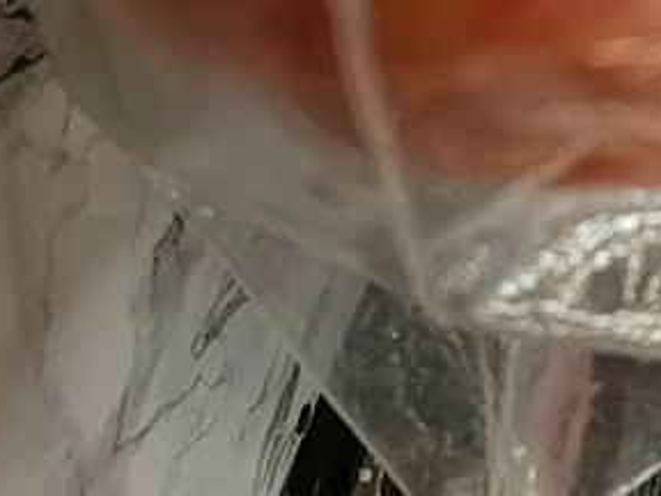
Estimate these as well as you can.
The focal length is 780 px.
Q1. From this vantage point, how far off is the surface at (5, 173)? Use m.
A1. about 0.078 m

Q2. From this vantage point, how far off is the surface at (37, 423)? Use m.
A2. about 0.096 m

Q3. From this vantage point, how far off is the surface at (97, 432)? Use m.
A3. about 0.115 m

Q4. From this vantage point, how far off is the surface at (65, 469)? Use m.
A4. about 0.107 m

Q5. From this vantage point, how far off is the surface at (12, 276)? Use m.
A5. about 0.084 m

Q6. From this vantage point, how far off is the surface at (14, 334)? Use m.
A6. about 0.087 m

